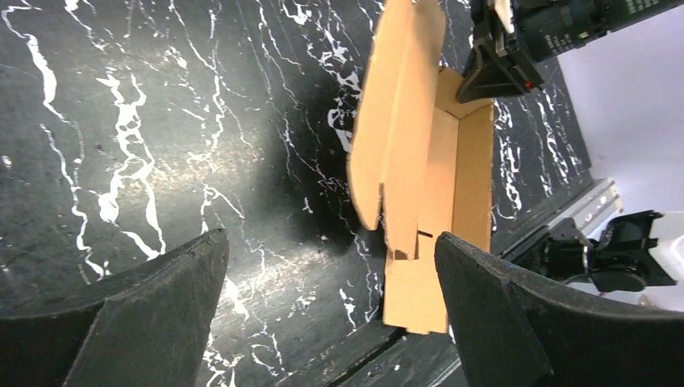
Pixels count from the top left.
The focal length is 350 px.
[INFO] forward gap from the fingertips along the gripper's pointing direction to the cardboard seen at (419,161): 147 mm
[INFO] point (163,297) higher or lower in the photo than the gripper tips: lower
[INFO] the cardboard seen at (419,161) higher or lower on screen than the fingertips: higher
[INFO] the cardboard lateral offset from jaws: right by 79 mm
